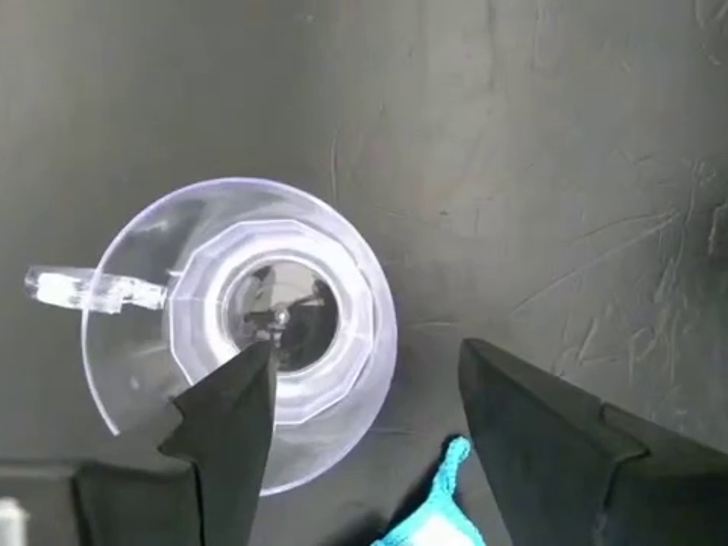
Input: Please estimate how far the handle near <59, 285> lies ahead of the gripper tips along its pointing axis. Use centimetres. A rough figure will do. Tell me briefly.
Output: Roughly 2 centimetres ahead of the tips.
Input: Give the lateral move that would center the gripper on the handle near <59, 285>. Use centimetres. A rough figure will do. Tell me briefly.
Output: Should be 8 centimetres to the left.
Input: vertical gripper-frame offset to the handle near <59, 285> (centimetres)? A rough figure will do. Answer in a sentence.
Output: I'd say 1 centimetre up.
